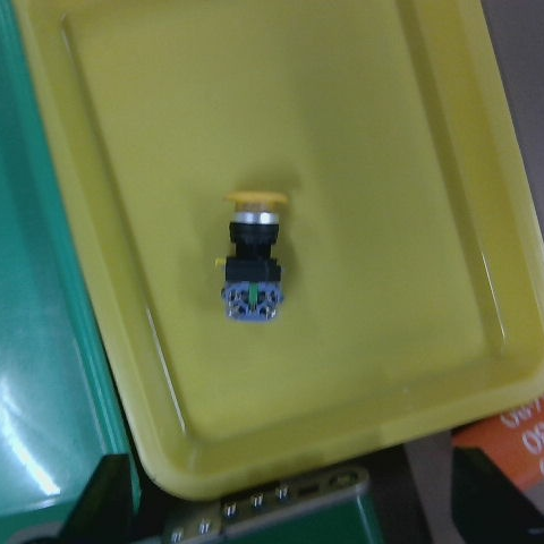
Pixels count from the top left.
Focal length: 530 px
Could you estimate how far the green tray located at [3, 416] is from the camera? 13 inches
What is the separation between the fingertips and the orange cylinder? 9 inches
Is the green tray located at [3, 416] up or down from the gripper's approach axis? Down
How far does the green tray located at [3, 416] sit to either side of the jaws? Left: 6 inches
